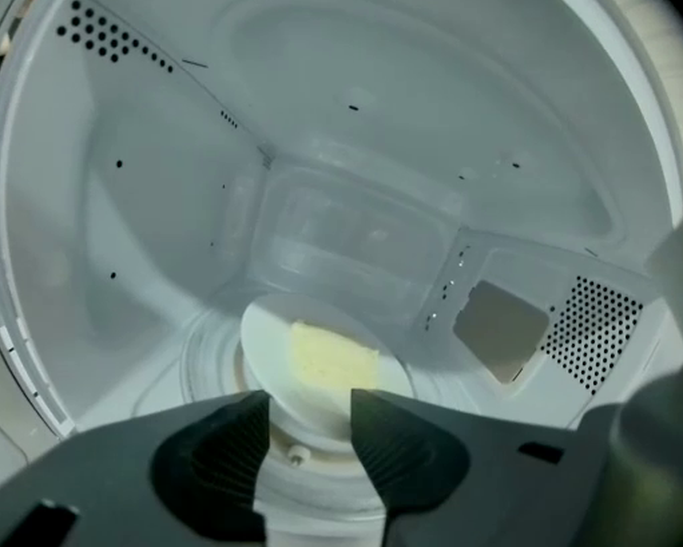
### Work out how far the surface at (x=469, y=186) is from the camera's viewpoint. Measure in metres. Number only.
0.178

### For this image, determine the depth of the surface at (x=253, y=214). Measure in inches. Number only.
9.4

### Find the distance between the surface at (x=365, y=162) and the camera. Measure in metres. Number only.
0.204

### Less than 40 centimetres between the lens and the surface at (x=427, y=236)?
Yes

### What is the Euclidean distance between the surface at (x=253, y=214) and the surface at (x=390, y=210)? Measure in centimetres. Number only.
17.7

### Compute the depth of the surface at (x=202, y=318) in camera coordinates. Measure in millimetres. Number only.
148

